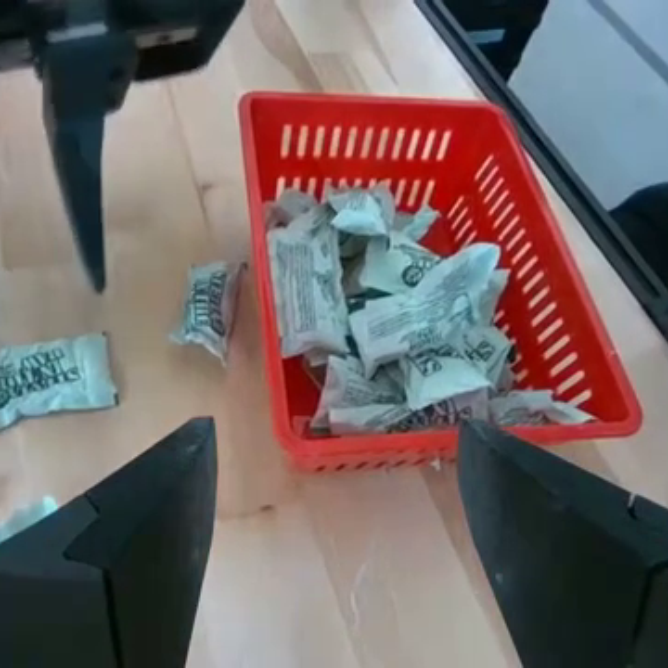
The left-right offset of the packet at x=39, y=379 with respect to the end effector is 0.100 metres left.
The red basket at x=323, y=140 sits 0.252 metres from the camera.
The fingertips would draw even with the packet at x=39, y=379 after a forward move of 0.103 metres.
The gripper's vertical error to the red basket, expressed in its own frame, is 0.048 metres up.
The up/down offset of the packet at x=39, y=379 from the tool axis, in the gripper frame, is 0.033 metres down.
